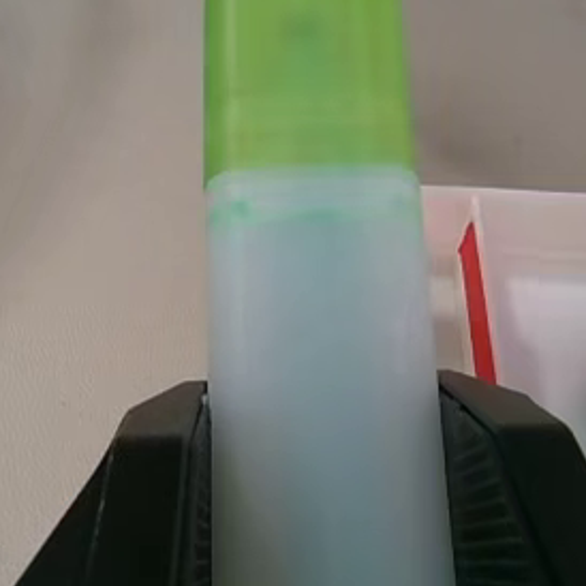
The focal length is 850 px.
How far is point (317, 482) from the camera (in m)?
0.082
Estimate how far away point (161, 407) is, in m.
0.089
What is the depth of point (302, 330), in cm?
8.7
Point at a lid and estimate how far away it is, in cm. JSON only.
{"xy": [304, 69], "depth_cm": 9.7}
